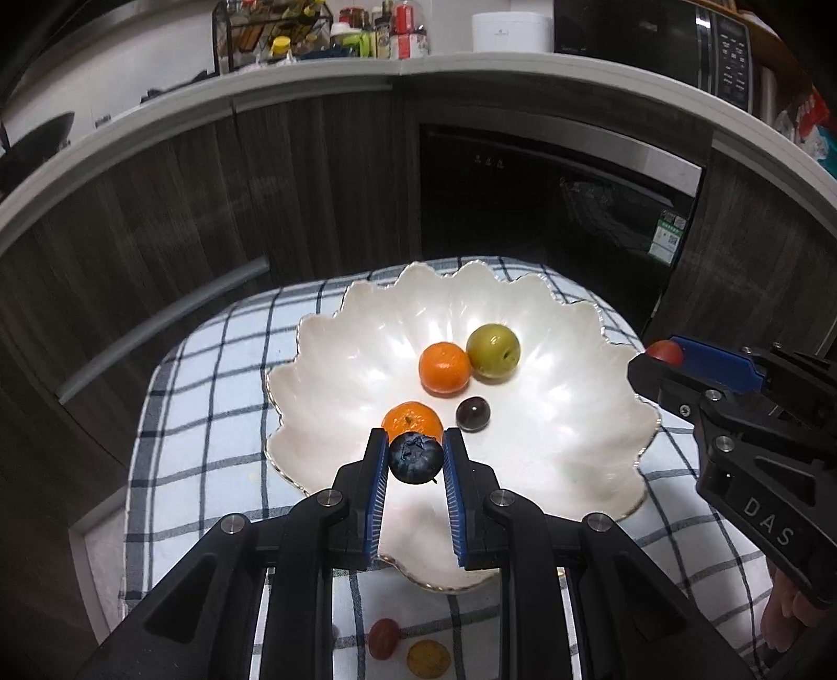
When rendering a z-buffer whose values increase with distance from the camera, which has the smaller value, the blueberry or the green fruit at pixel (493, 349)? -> the blueberry
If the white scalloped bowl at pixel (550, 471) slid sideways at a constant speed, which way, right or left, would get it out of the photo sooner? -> right
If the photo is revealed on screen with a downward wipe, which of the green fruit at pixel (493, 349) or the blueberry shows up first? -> the green fruit
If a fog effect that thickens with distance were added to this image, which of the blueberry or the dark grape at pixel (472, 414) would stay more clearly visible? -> the blueberry
